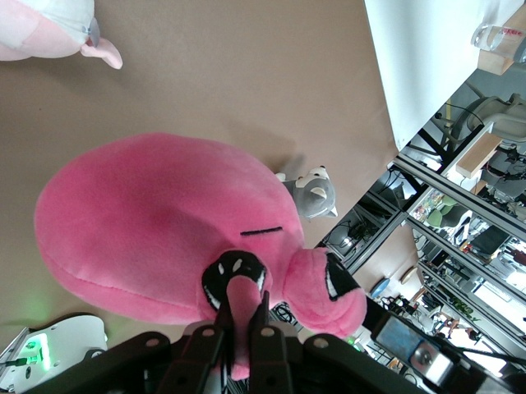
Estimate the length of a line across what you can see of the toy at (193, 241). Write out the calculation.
Real size ≈ 19.6 cm
Edges: (58, 171), (357, 326)
Apparent size = √((357 - 58)² + (326 - 171)²) = 337 px
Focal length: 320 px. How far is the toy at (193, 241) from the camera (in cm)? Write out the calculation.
Distance from the camera = focal length · real size / apparent size = 320 · 19.6 / 337 = 18.6 cm
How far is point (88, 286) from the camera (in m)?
0.165
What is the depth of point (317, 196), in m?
0.734
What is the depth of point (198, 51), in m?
0.522
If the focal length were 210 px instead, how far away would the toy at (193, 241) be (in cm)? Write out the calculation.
Distance from the camera = focal length · real size / apparent size = 210 · 19.6 / 337 = 12.2 cm
